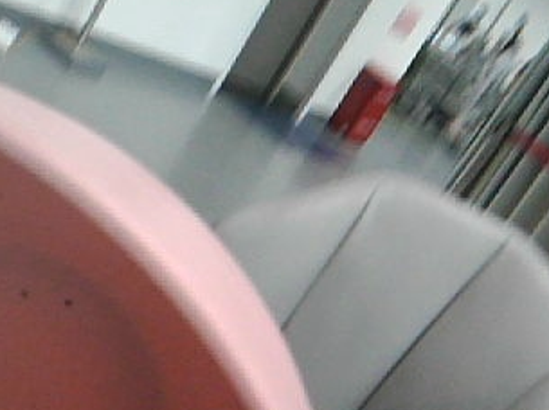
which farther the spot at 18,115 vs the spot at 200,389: the spot at 200,389
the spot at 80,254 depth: 139mm
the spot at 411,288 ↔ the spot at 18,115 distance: 904mm
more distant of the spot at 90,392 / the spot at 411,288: the spot at 411,288
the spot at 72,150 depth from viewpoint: 101mm
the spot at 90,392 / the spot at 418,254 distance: 854mm
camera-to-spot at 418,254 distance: 981mm
